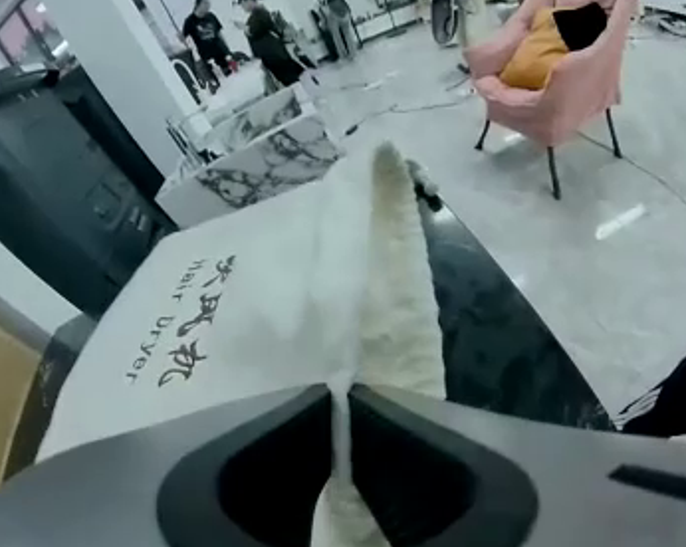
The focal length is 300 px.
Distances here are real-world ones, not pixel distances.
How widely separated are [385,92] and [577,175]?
2.14 meters

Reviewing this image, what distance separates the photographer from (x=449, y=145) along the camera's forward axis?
170.1cm

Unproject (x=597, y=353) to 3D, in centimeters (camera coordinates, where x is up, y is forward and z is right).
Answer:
(-26.5, 75.8, 78.0)

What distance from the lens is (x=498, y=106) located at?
1110 mm

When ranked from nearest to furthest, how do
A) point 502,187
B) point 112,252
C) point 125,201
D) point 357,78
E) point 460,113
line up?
point 112,252, point 125,201, point 502,187, point 460,113, point 357,78

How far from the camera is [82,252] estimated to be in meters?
0.65

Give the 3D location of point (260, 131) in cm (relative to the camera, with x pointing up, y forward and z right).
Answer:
(50.5, 97.2, -29.6)

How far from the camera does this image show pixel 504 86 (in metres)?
1.10

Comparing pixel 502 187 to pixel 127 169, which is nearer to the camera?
pixel 127 169

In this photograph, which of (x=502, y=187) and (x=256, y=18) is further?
(x=256, y=18)

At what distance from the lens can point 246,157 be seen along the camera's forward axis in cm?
64.0

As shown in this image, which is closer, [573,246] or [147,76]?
[147,76]

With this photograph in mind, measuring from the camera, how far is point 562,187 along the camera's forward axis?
3.829ft

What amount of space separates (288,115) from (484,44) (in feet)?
3.34

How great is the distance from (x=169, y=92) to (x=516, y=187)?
1560mm

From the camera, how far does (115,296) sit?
0.73 m

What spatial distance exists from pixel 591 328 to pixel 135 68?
1801 mm

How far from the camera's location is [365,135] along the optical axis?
7.301 feet

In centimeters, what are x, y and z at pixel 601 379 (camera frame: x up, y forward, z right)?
(-33.0, 71.0, 75.7)

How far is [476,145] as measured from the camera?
1557 millimetres

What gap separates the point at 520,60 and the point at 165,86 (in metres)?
1.47

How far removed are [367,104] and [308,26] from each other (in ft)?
10.66

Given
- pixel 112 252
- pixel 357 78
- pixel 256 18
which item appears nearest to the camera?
pixel 112 252
